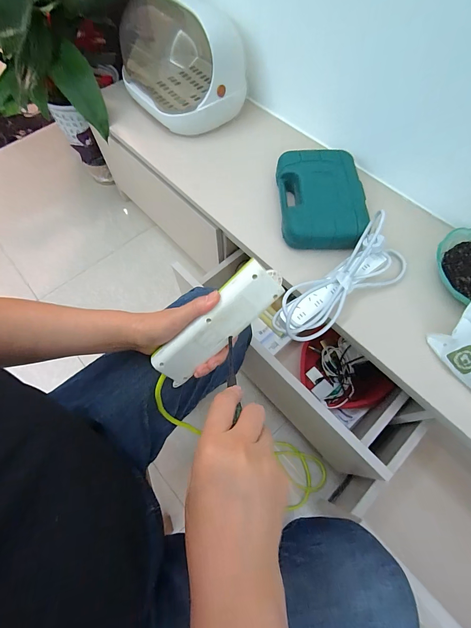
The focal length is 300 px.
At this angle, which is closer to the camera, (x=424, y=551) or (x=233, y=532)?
(x=233, y=532)

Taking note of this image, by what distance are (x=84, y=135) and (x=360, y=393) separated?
4.163ft

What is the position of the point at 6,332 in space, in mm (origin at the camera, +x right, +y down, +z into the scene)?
(-253, 20, 327)

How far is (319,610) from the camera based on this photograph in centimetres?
27.4

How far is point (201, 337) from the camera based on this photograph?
34.5 centimetres

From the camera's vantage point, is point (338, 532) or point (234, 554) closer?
point (234, 554)

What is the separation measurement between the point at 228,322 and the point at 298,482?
0.588 metres

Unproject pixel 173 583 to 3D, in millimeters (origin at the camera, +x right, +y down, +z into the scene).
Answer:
(-71, 309, 340)

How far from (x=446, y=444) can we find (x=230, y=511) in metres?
0.661

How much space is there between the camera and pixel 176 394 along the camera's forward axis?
418mm

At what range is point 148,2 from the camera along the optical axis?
2.320 feet

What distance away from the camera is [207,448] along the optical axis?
202 millimetres

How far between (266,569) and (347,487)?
561mm

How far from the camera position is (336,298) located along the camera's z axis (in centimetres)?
52.7

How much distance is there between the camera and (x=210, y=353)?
1.180 feet

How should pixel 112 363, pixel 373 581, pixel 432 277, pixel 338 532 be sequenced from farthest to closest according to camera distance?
pixel 432 277, pixel 112 363, pixel 338 532, pixel 373 581

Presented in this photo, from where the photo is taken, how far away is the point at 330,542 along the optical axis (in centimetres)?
32.9

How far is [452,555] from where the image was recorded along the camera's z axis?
624 mm

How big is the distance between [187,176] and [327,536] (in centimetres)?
84.0

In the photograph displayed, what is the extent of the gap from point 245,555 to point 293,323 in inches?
14.07

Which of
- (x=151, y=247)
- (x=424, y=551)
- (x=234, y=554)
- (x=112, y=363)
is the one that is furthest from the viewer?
(x=151, y=247)

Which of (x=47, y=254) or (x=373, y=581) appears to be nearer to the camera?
(x=373, y=581)

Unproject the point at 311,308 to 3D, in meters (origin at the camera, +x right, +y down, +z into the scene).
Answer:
(0.134, -0.009, 0.522)
